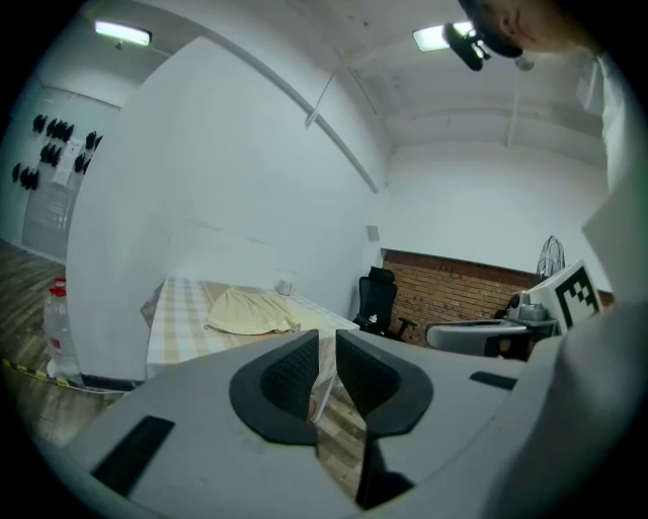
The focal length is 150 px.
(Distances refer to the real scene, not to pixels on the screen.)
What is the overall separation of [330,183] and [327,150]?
0.975 feet

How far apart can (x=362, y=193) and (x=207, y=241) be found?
160.2 cm

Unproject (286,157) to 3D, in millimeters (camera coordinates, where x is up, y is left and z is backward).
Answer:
(676, 268, -904)

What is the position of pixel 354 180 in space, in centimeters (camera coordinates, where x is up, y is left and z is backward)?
(82.5, -31.0, -152.0)

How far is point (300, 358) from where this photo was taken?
8.2cm

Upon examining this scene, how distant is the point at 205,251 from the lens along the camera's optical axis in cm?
66.5

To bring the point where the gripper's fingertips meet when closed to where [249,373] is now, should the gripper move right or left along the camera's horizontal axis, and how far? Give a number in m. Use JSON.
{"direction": "left", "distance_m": 0.042}

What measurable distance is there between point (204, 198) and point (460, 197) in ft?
7.828

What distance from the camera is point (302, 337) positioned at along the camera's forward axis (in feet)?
0.315

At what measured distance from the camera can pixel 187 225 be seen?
58.2cm

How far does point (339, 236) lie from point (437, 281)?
1268mm

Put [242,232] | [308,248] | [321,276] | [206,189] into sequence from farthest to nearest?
[321,276]
[308,248]
[242,232]
[206,189]

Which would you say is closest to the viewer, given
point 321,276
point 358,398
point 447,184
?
point 358,398

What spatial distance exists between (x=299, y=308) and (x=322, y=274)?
2.066 ft

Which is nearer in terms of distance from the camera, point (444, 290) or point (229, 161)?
point (229, 161)

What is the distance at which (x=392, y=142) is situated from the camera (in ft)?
6.566

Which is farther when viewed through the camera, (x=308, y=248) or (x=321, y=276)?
(x=321, y=276)

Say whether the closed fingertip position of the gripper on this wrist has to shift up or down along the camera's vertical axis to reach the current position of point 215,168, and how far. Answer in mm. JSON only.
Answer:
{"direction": "up", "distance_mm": 511}

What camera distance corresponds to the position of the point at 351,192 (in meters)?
1.516

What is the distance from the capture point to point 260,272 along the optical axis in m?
0.925

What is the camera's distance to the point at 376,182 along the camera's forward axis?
1.765 metres

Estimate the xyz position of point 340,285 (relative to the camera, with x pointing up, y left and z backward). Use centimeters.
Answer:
(-29.8, -16.0, -163.2)

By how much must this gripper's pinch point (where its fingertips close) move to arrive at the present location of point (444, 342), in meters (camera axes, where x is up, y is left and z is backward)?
(-0.027, -0.105, -0.003)

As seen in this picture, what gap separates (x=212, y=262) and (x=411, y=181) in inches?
92.17

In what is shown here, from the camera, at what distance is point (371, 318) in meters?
1.621

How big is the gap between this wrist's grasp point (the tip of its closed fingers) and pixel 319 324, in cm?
56.8

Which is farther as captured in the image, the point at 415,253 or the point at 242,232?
the point at 415,253
